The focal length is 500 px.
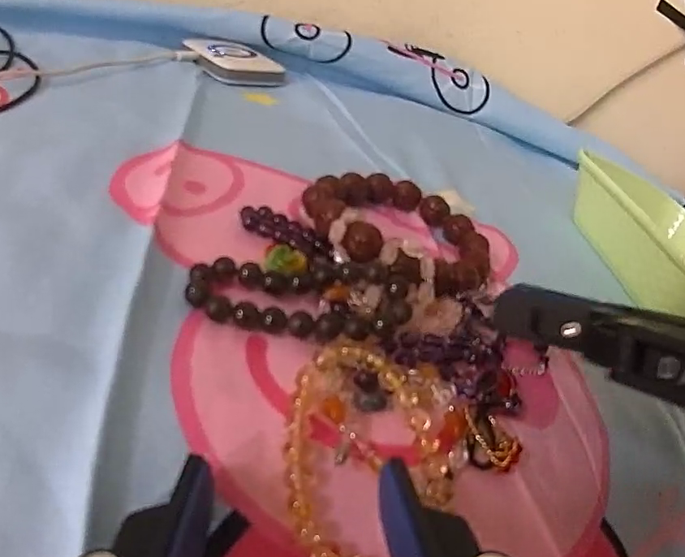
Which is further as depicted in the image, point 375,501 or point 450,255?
point 450,255

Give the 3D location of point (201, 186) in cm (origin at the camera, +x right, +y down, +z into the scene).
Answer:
(-6.3, -4.4, 22.1)

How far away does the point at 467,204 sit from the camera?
0.31 meters

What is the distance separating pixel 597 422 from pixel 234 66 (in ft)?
1.09

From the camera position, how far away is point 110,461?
0.363 feet

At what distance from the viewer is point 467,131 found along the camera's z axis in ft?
1.46

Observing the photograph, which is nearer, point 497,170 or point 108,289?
point 108,289

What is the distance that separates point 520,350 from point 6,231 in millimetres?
215

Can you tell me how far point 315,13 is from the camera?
1.407 feet

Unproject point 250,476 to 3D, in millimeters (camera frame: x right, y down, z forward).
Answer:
(-24, 52, 123)

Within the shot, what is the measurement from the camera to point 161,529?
7.9 centimetres

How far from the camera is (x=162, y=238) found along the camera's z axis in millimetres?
184

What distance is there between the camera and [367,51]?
42.1 centimetres

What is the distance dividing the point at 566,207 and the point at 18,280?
390 mm

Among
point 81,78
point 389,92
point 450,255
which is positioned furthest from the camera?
point 389,92

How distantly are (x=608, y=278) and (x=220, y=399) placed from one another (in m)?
0.29

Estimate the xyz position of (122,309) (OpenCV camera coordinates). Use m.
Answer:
(-0.070, 0.009, 0.150)

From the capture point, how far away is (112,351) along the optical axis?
0.448 ft

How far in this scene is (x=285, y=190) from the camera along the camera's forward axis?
243mm

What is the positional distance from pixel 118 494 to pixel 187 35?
1.297 ft

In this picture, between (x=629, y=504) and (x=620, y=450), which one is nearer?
(x=629, y=504)

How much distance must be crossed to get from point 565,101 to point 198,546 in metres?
0.58

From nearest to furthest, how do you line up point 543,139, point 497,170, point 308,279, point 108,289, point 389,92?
point 108,289
point 308,279
point 497,170
point 389,92
point 543,139
